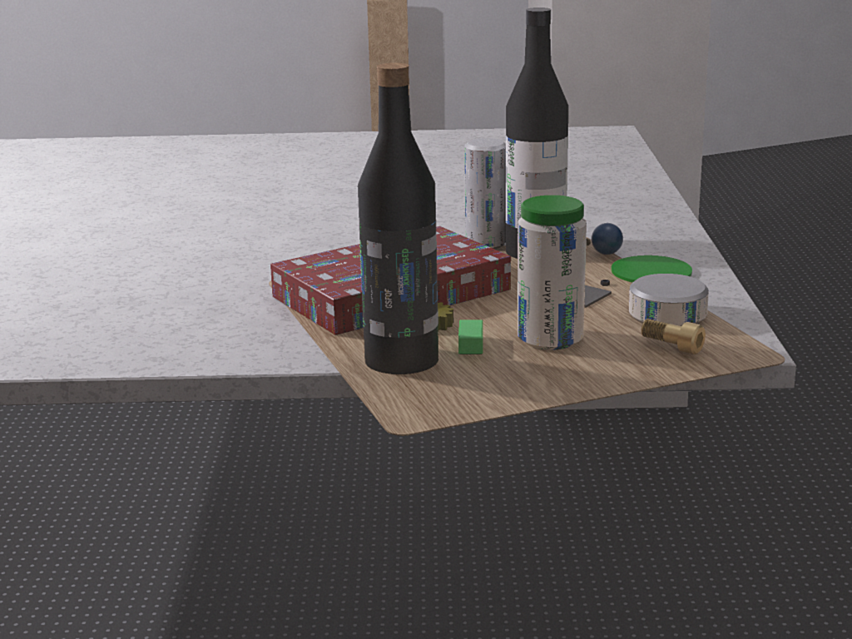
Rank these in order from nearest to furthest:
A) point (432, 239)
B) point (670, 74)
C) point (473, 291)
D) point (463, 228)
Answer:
point (432, 239)
point (473, 291)
point (463, 228)
point (670, 74)

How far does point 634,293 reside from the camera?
55.66 inches

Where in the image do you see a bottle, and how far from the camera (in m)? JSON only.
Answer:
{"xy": [535, 127], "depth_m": 1.554}

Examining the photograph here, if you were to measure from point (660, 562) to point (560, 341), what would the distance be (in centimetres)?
102.9

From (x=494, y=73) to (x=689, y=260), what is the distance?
9.301 ft

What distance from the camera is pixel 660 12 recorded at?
8.231 ft

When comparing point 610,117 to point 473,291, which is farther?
point 610,117

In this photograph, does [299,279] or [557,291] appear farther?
[299,279]

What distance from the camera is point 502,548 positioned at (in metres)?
2.306

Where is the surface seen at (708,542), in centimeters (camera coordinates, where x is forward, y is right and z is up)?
(230.9, 50.0, -39.6)

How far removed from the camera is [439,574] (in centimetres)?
223.3

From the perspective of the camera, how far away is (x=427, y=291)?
1.283 m

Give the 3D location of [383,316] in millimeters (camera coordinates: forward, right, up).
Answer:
(1283, -41, 3)

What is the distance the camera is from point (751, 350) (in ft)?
4.398

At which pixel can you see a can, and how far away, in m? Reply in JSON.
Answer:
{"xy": [668, 299], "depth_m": 1.389}

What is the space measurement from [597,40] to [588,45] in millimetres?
20

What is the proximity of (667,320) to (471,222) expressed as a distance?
34.9cm

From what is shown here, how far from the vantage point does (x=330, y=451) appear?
2666mm

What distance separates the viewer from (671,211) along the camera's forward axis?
1.801 meters
